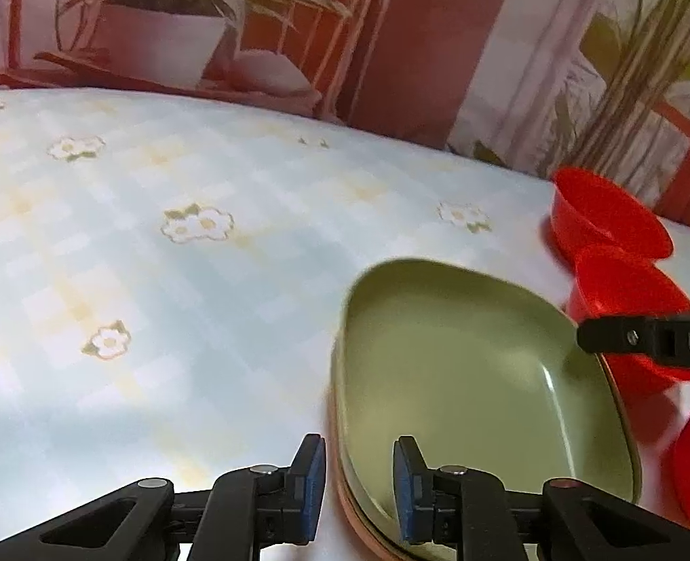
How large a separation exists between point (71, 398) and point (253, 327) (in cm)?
9.3

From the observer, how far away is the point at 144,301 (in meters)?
0.238

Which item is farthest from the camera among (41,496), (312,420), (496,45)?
(496,45)

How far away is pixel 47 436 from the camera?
176 millimetres

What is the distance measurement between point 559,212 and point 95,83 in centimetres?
47.6

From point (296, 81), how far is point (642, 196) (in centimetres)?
42.4

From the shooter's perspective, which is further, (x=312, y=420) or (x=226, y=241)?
(x=226, y=241)

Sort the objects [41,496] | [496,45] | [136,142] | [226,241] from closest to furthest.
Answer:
[41,496] < [226,241] < [136,142] < [496,45]

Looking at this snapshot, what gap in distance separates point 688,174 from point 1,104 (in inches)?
29.31

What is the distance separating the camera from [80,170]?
1.009ft

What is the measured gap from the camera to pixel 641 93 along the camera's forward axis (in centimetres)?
45.2

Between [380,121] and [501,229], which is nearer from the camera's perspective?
[501,229]

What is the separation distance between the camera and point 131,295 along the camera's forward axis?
0.238 m

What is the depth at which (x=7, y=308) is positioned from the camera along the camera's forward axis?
0.213m

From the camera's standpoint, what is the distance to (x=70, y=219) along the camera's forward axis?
27.0cm

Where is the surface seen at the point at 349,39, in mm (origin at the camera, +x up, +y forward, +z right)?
(235, 453, 4)

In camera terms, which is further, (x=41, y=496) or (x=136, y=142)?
(x=136, y=142)

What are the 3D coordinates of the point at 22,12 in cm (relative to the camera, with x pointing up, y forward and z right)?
(29.8, 40.6, -34.6)

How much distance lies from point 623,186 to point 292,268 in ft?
1.494

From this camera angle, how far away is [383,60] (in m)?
0.470

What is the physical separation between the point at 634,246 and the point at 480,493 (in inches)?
14.84

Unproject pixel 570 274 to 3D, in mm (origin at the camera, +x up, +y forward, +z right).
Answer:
(7, 352, 168)

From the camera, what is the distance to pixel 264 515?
0.291 ft
